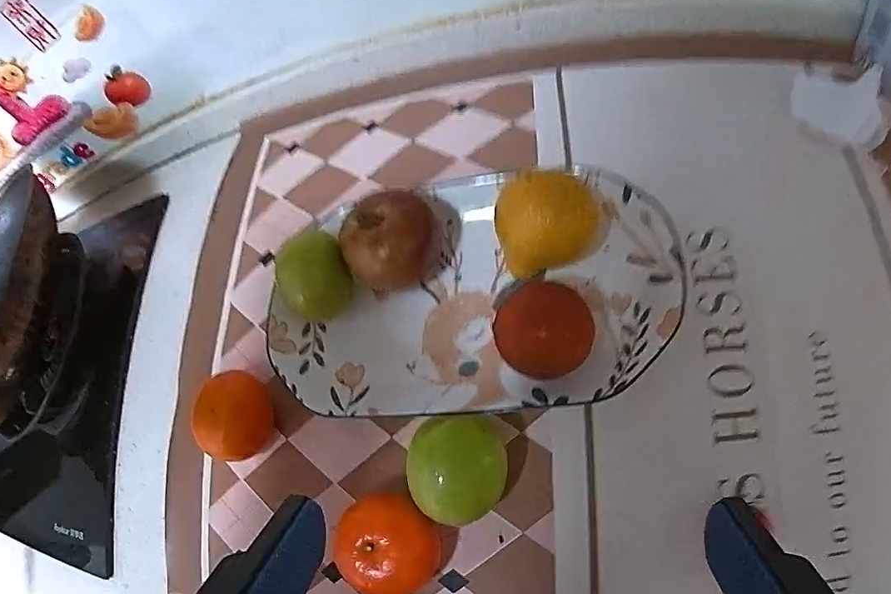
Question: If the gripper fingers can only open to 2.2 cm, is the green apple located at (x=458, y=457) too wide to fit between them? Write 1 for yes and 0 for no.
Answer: 1

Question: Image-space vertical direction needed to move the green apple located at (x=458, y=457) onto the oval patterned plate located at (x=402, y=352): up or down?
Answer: up

